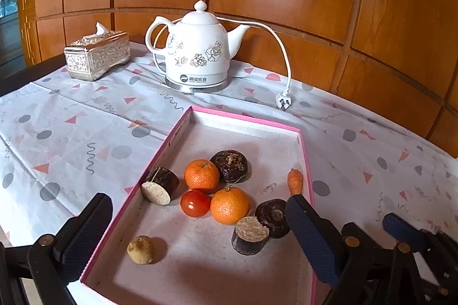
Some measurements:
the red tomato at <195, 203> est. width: 3 cm
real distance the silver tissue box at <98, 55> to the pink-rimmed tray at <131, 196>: 43 cm
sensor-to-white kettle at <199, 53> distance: 41 cm
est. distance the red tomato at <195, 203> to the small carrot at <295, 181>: 13 cm
